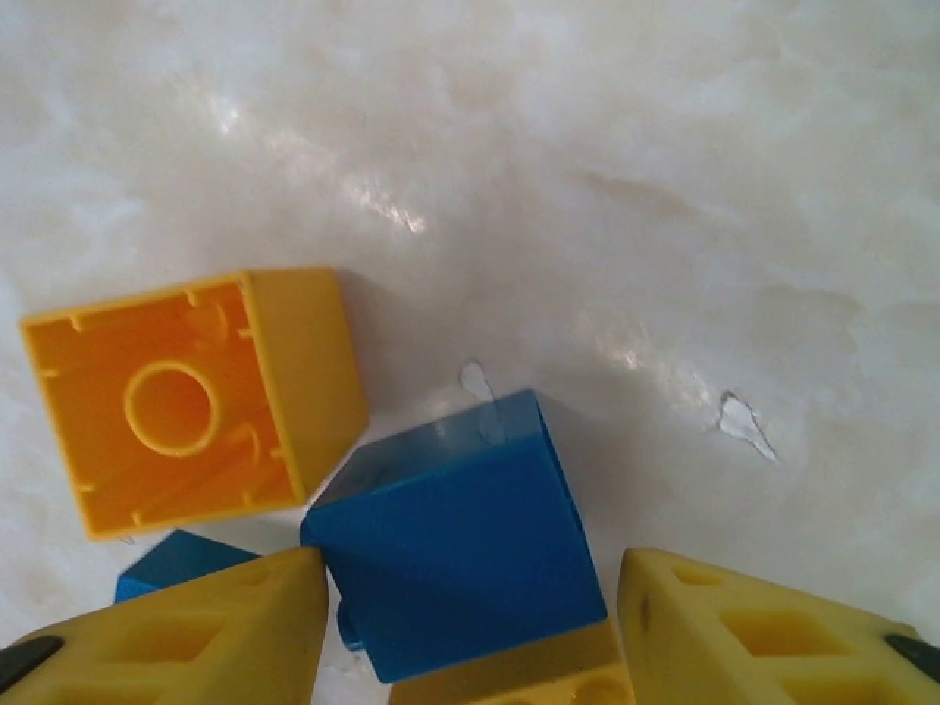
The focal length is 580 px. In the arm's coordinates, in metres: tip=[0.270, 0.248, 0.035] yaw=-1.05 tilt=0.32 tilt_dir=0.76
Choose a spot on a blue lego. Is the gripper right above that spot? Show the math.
Blue lego: at (456, 544)
Going straight down, the gripper lands at: (474, 577)
Error right in the picture ≈ -0.002 m
Error up in the picture ≈ 0.008 m
Picture right, in the arm's axes = (cos(yaw), sin(yaw)) = (cos(-1.05), sin(-1.05)) = (0.498, -0.867)
Picture up, in the arm's axes = (-sin(yaw), cos(yaw)) = (0.867, 0.498)
Move = error right · picture right + error up · picture up = -0.002 · (0.498, -0.867) + 0.008 · (0.867, 0.498) = (0.006, 0.006) m
New position = tip + move = (0.270, 0.248) + (0.006, 0.006) = (0.276, 0.254) m
Distance to move = √(0.006² + 0.006²) = 0.008 m
Lined up (within 0.02 m)? 0.008 < 0.02, so yes
